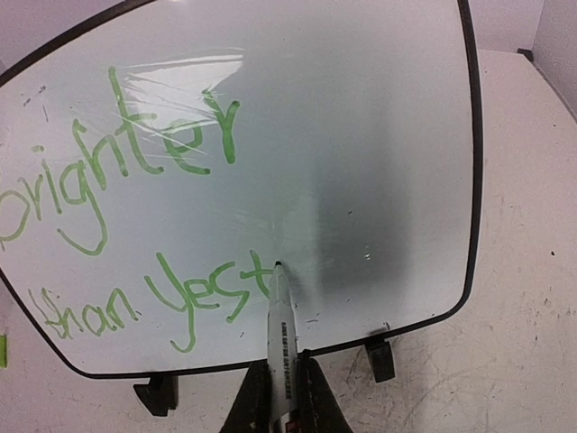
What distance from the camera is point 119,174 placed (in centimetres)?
12.7

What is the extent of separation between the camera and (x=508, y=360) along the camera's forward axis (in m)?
0.166

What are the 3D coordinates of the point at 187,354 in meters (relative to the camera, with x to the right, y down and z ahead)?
(-0.061, 0.089, 0.180)

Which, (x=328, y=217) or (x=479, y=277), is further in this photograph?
(x=479, y=277)

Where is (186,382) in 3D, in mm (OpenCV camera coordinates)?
(-73, 128, 207)

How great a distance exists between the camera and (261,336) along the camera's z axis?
0.174 meters

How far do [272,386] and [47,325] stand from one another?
185 mm

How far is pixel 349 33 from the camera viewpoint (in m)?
0.107

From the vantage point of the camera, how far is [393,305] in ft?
0.550

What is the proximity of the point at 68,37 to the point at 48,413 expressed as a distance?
0.320 meters

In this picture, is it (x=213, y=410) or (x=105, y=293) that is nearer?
(x=105, y=293)

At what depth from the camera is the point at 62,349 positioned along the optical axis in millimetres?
174

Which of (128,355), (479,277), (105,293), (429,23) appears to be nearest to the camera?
(429,23)

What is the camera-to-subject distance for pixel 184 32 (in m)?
0.104

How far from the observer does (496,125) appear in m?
0.286

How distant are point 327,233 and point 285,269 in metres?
0.028

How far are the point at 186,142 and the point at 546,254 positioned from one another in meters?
0.286
